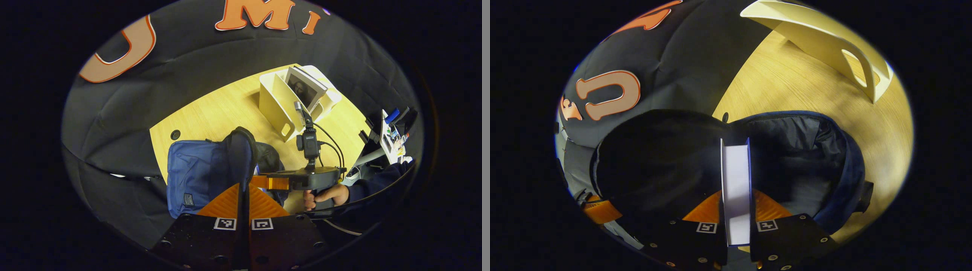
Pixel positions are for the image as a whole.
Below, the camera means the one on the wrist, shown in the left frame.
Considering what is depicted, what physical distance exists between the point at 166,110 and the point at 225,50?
431mm

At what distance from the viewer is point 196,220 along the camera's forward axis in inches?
2.40

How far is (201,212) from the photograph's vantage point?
0.259 ft

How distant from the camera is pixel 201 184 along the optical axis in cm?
32.1

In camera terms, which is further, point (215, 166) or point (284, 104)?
point (284, 104)

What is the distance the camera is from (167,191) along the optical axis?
11.55 inches

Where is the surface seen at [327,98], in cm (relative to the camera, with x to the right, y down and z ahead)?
(37.0, -19.2, 39.3)

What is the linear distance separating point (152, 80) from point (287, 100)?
54.0 cm

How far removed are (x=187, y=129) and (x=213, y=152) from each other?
0.818 ft

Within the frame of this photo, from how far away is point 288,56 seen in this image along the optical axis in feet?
1.849

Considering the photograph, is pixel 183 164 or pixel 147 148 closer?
pixel 183 164

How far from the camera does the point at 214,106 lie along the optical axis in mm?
576

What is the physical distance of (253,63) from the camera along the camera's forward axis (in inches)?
20.72

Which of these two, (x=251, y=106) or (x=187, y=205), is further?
(x=251, y=106)

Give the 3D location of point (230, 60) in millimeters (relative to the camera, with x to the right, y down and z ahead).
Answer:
(-44, -393, 430)

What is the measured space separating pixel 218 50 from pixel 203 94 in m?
0.303

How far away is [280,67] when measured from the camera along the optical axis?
2.210ft
